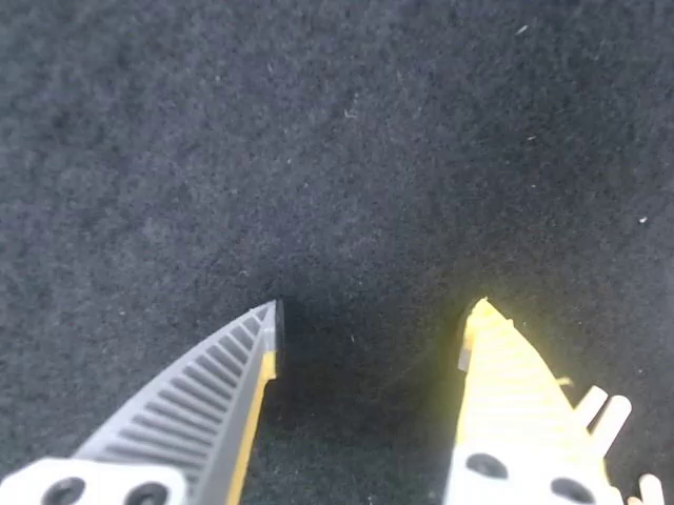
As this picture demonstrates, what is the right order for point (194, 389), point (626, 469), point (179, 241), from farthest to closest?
point (626, 469) → point (179, 241) → point (194, 389)

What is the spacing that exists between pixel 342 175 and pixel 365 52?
0.027m

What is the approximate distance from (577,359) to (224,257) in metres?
0.098

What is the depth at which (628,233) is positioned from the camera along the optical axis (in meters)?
0.122

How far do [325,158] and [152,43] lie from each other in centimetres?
4.3

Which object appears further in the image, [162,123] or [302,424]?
[302,424]

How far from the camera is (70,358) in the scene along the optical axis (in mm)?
116

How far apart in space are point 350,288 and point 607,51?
81 millimetres

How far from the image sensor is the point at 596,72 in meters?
0.110

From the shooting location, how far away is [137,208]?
108 mm

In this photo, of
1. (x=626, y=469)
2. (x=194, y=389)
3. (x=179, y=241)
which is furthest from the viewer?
(x=626, y=469)

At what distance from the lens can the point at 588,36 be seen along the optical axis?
10.8 centimetres

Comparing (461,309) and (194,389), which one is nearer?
(194,389)

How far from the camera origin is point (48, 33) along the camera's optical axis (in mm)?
97

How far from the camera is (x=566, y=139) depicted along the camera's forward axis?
0.374 ft

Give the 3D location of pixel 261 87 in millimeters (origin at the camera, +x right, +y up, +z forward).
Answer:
(-14, 34, 104)

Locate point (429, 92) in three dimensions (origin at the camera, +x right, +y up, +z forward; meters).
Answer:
(0.023, 0.035, 0.108)

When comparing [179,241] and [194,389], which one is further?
[179,241]

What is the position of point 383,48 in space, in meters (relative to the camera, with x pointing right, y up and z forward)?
(0.013, 0.043, 0.105)

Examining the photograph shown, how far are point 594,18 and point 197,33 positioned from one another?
8.7cm

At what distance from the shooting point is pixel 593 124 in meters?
0.113

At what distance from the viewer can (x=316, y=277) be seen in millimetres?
118

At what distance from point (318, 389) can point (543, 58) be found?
0.318 ft
